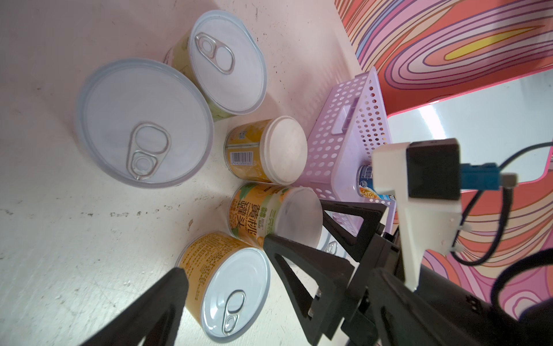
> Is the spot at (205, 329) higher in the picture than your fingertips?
No.
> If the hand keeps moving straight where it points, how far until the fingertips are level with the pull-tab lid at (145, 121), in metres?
0.056 m.
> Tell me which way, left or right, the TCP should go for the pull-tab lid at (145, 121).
Left.
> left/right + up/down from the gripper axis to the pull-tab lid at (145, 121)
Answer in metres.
Left by 0.081 m, up by 0.059 m.
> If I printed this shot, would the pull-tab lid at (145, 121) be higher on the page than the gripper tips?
Yes.
